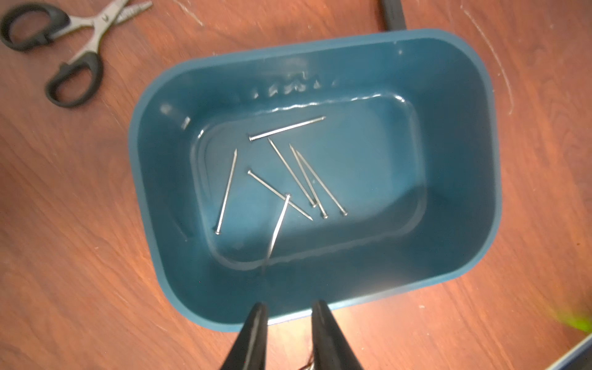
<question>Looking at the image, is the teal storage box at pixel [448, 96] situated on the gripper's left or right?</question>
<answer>right</answer>
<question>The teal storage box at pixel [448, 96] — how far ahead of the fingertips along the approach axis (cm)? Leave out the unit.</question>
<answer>11.8</answer>
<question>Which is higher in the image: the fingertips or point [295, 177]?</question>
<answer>point [295, 177]</answer>
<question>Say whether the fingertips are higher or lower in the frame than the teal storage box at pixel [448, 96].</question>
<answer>lower</answer>
